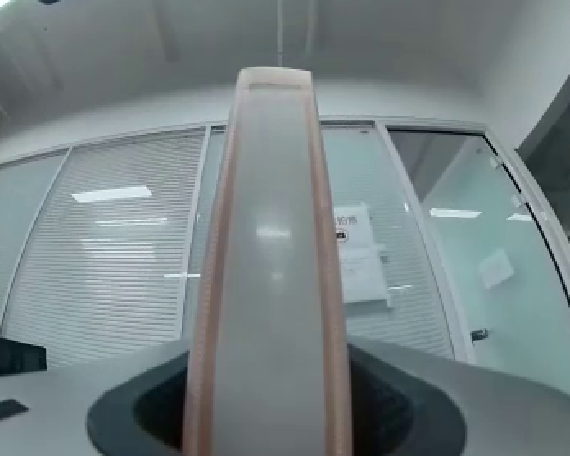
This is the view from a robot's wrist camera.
Question: i need the depth for pixel (x=182, y=92)
Answer: 5.4 ft

Question: Find the depth of pixel (x=280, y=58).
Answer: 6.3 ft

Question: Does the gap between the lens and pixel (x=228, y=199) exceed 0.1 ft?
Answer: Yes

Question: Which is nearer in depth, pixel (x=104, y=130) or pixel (x=231, y=76)?
Answer: Pixel (x=104, y=130)

Question: What's the as-the-crow-flies distance from pixel (x=280, y=58) to pixel (x=441, y=223)?
Answer: 6.1 ft

Question: How far are pixel (x=395, y=132) and pixel (x=231, y=76) from each other?
Answer: 4.4 ft

